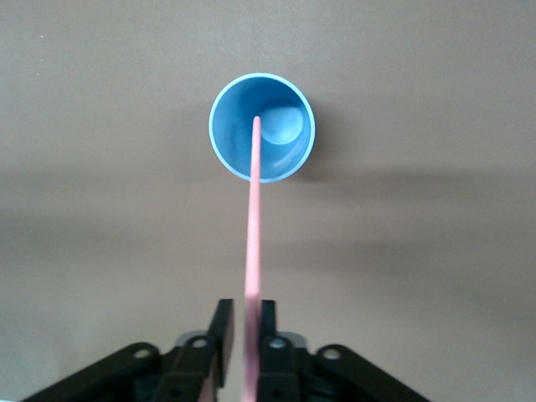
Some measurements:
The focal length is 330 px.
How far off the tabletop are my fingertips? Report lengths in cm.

20.1 centimetres

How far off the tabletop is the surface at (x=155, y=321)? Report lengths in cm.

0.0 centimetres

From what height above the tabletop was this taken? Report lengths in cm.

33.6 centimetres

